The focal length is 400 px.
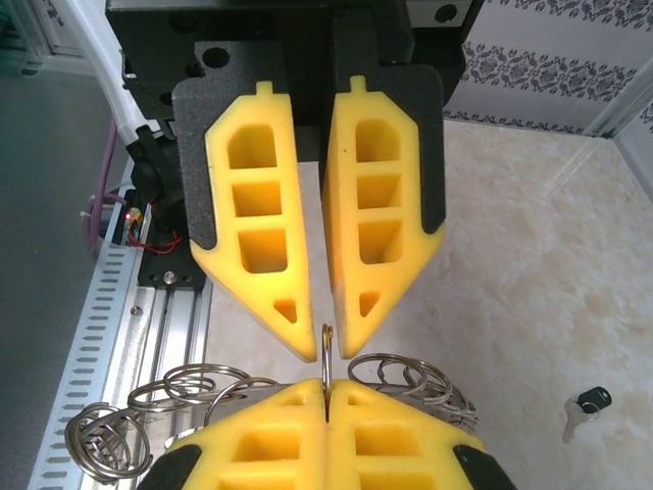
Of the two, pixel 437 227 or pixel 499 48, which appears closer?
pixel 437 227

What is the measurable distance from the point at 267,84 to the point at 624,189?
2.611 ft

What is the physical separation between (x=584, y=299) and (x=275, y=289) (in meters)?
0.58

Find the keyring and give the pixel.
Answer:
(327,358)

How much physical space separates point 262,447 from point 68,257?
0.46m

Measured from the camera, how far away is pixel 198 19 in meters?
0.09

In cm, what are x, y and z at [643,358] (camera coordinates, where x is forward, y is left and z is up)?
(50.4, -40.2, -13.9)

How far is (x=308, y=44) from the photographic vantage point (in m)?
0.10

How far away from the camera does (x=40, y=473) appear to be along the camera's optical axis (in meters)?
0.34

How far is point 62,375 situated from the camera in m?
0.38

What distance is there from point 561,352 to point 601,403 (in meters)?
0.07

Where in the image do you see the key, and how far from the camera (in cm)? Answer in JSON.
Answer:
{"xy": [587, 404], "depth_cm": 45.0}

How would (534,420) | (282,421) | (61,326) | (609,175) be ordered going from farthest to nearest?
(609,175), (534,420), (61,326), (282,421)

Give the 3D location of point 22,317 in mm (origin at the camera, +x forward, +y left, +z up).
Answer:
(399, 305, -69)

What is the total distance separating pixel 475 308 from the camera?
1.643 feet

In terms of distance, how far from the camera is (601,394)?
1.507 ft

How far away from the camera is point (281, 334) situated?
92 millimetres

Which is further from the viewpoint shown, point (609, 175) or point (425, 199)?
point (609, 175)

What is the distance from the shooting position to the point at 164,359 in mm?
401
